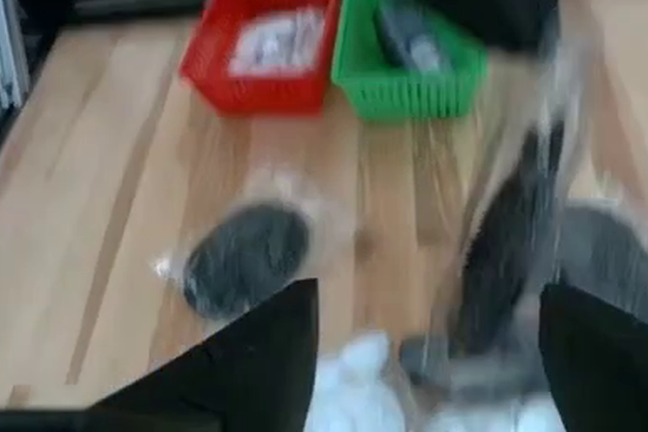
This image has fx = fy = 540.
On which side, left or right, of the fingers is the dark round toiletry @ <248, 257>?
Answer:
left
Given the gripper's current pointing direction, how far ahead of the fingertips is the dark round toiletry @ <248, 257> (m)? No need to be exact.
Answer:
about 0.24 m
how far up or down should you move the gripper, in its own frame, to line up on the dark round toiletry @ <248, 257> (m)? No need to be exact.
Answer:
0.11 m down
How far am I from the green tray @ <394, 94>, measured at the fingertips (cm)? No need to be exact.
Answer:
about 32 cm
